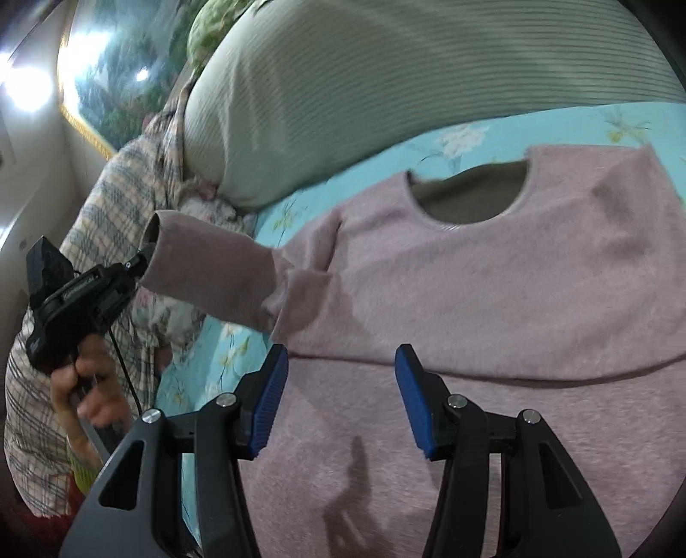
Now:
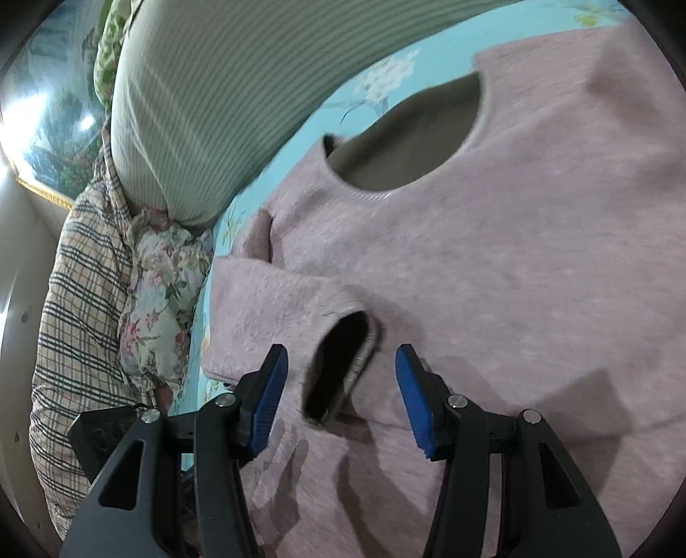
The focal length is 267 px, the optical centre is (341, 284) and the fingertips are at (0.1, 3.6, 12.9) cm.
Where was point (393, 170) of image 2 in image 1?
[458, 212]
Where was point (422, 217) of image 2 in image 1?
[475, 247]
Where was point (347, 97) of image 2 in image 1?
[428, 144]
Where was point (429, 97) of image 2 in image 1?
[493, 170]
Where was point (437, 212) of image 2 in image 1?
[484, 247]
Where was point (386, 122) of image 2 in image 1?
[461, 178]
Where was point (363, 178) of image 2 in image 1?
[435, 211]
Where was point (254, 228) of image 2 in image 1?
[325, 222]
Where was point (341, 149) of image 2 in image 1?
[423, 184]
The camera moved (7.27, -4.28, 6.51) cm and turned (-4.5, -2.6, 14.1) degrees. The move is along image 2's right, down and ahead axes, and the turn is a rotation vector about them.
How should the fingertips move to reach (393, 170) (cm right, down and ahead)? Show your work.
In image 1: (458, 212)
Lens distortion: too large to triangulate
Depth ~ 17.7 cm
Right of the camera ~ 3.8 cm
Down from the camera ~ -8.2 cm
Offset = (right, down, depth) - fingertips = (3.8, -8.2, 17.7) - (0.1, 3.6, 12.9) = (3.7, -11.8, 4.8) cm
If I closed now, would that point be between the fingertips? no
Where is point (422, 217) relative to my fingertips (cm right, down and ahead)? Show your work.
In image 1: (475, 247)
Lens distortion: too large to triangulate
Depth ~ 14.5 cm
Right of the camera ~ 4.7 cm
Down from the camera ~ -3.8 cm
Offset = (right, down, depth) - fingertips = (4.7, -3.8, 14.5) - (0.1, 3.6, 12.9) = (4.6, -7.4, 1.6) cm
If I closed now, would that point be between the fingertips? no
